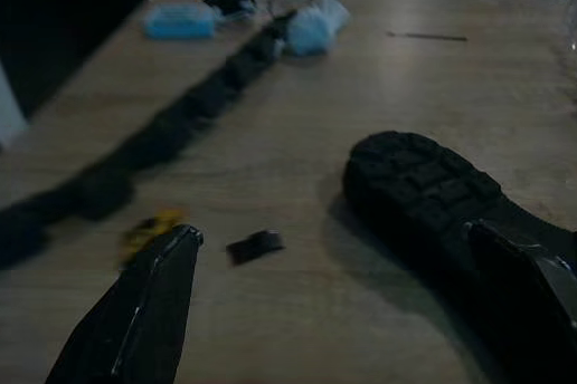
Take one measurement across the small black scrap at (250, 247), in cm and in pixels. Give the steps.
True size ≈ 3.5 cm
Opposite edges: (228, 256), (279, 236)
Size in the image = √((279 − 228)² + (256 − 236)²) = 55 px
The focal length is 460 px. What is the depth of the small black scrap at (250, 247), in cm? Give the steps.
Distance = focal length × true size ÷ size in the image = 460 × 3.5 ÷ 55 = 29.3 cm
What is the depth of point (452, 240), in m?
0.257
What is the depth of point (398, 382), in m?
0.222
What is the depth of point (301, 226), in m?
0.309
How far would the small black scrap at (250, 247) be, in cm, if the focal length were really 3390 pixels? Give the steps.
Distance = focal length × true size ÷ size in the image = 3390 × 3.5 ÷ 55 = 215.7 cm
